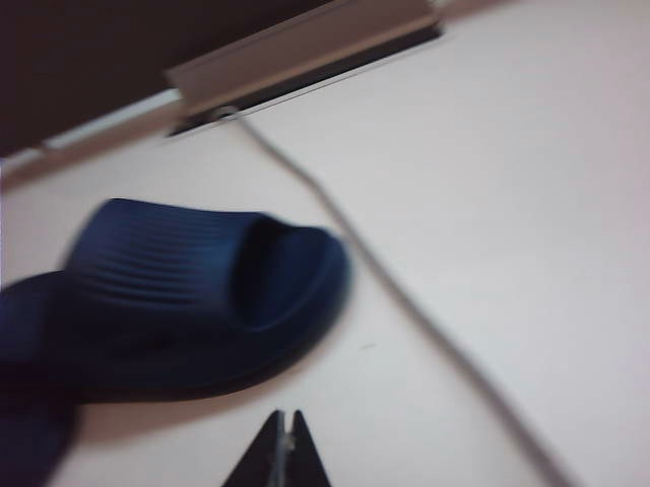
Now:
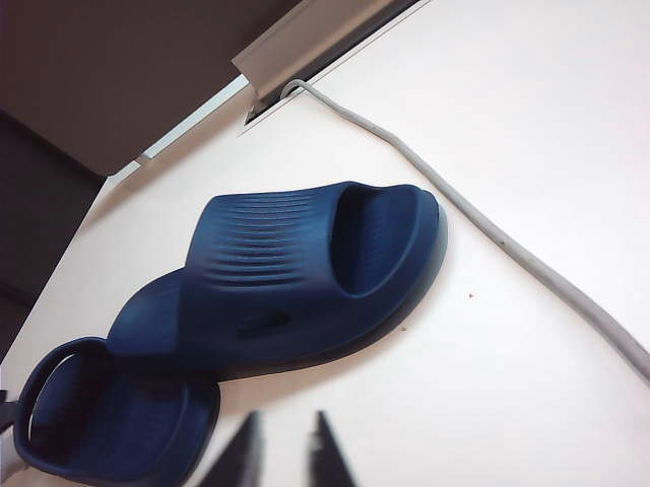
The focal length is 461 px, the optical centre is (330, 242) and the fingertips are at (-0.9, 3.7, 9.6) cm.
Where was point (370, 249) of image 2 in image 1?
[274, 283]
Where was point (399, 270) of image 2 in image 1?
[300, 309]
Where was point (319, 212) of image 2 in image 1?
[225, 236]
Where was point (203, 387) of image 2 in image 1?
[63, 405]
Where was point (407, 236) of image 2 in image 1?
[312, 277]
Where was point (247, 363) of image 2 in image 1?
[119, 385]
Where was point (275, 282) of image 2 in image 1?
[163, 300]
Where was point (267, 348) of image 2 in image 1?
[145, 372]
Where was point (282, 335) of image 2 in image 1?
[164, 359]
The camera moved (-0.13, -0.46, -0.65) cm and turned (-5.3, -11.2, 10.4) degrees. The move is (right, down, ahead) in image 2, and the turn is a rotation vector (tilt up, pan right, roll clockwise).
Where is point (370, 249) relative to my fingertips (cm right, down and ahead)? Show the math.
Same point in image 1: (274, 283)
Lens distortion: small
Corrected for the turn = (274, 283) rotated by (5.3, 11.2, -10.4) degrees = (368, 241)
Disparity in y = 241 − 249 = -8 px, too small to triangulate
Depth ≈ 29.0 cm
Right of the camera = (x − centre x) × depth / focal length = (370 − 330) × 29.0 / 461 = 2.5 cm
Down from the camera = (y − centre y) × depth / focal length = (249 − 242) × 29.0 / 461 = 0.4 cm
From the fingertips = (right, down, depth) − fingertips = (2.5, 0.4, 29.0) − (-0.9, 3.7, 9.6) = (3.4, -3.3, 19.4) cm
Would the fingertips close on that exact spot? no
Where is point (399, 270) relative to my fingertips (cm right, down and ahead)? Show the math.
Same point in image 1: (300, 309)
Lens distortion: small
Corrected for the turn = (300, 309) rotated by (5.3, 11.2, -10.4) degrees = (399, 263)
Disparity in y = 263 − 270 = -7 px, too small to triangulate
Depth ≈ 25.5 cm
Right of the camera = (x − centre x) × depth / focal length = (399 − 330) × 25.5 / 461 = 3.8 cm
Down from the camera = (y − centre y) × depth / focal length = (270 − 242) × 25.5 / 461 = 1.5 cm
From the fingertips = (right, down, depth) − fingertips = (3.8, 1.5, 25.5) − (-0.9, 3.7, 9.6) = (4.7, -2.2, 15.9) cm
Would the fingertips close on that exact spot? no
